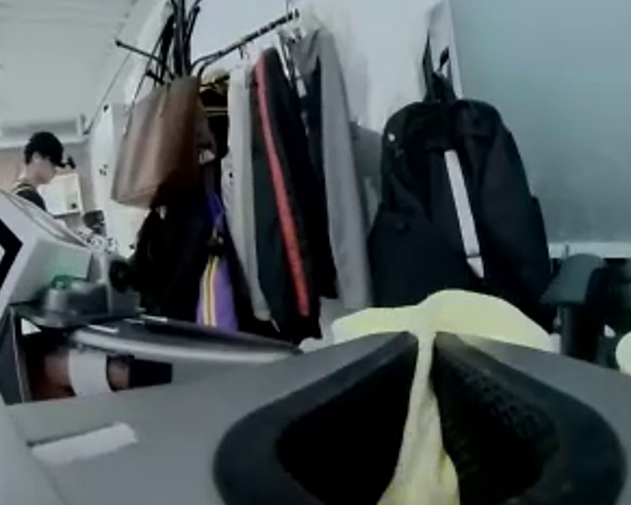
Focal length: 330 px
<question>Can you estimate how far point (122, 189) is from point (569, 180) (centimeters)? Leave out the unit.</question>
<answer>130.8</answer>
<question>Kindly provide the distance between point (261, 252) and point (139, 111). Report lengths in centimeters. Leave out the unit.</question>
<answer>49.5</answer>
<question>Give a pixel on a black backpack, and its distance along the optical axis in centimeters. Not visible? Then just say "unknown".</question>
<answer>(449, 189), 57.5 centimeters</answer>
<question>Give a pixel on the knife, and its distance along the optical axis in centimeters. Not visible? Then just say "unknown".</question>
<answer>unknown</answer>
